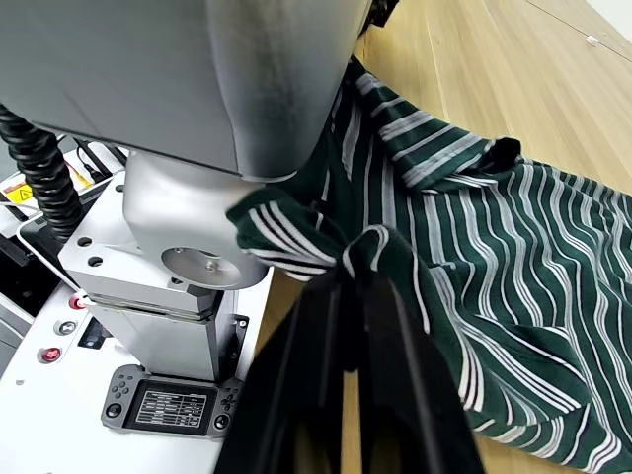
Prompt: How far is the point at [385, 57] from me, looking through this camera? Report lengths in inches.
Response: 14.4 in.

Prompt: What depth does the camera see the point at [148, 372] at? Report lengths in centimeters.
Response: That's 58.8 cm.

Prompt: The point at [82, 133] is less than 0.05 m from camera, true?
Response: No.

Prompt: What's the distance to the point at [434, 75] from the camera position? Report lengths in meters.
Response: Its depth is about 0.375 m.

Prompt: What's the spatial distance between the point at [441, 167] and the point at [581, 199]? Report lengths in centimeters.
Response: About 16.4 cm apart.

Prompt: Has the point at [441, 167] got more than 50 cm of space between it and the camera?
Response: No.

